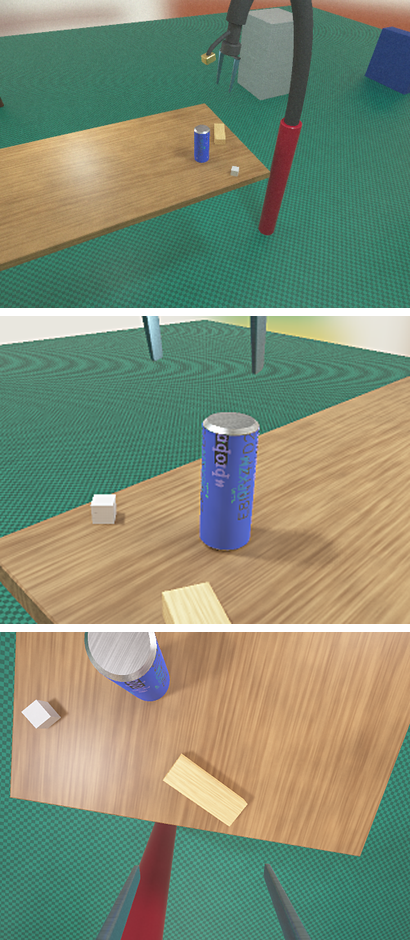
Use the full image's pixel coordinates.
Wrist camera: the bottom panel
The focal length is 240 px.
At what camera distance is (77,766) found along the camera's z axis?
0.325 meters

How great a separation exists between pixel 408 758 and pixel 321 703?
43.32 inches

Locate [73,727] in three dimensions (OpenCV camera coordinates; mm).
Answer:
(-171, -77, 313)

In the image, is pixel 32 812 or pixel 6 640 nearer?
pixel 6 640

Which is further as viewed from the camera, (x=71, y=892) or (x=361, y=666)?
(x=71, y=892)

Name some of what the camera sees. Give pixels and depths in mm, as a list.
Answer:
- block [205,790]: 316 mm
- can [130,661]: 179 mm

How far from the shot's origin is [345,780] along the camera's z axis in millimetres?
354

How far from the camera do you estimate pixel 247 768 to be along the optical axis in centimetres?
34.0

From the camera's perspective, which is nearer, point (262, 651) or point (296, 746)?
point (262, 651)

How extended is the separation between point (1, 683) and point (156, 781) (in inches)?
39.75

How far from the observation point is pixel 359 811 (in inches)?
14.44

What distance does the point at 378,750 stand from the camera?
347mm

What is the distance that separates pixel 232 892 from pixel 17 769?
3.661 feet

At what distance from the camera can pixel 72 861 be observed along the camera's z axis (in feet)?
3.646

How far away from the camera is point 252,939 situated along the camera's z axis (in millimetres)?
1276

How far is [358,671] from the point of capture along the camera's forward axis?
32.1 cm

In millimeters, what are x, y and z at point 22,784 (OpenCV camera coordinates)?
(-247, -2, 325)

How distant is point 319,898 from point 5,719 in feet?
5.447
